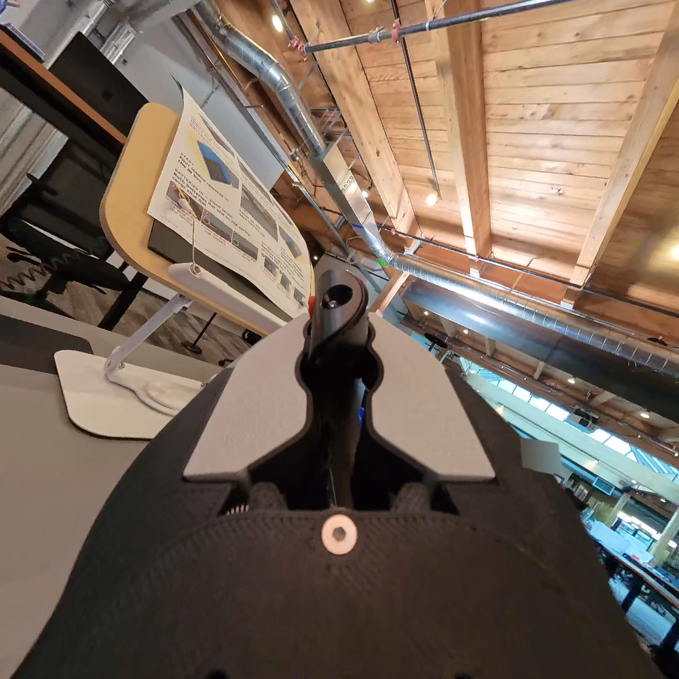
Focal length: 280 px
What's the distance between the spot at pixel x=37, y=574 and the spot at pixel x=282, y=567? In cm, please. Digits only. 21.3
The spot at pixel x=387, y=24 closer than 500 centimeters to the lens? yes
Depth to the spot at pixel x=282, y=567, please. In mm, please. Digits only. 45
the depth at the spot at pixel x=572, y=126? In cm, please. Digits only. 226.6
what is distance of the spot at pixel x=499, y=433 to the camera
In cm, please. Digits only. 7.1
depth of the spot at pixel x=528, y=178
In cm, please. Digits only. 288.5
